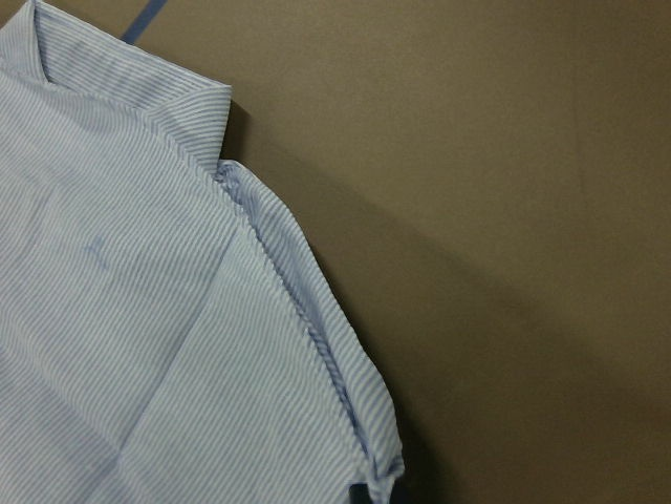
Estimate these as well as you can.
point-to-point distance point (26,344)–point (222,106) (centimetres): 15.0
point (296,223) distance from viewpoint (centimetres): 20.2
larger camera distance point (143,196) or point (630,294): point (143,196)
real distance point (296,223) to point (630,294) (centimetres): 13.0
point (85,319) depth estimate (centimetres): 22.5
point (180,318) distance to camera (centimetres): 21.1
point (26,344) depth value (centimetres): 23.5
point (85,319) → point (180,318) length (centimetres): 5.1
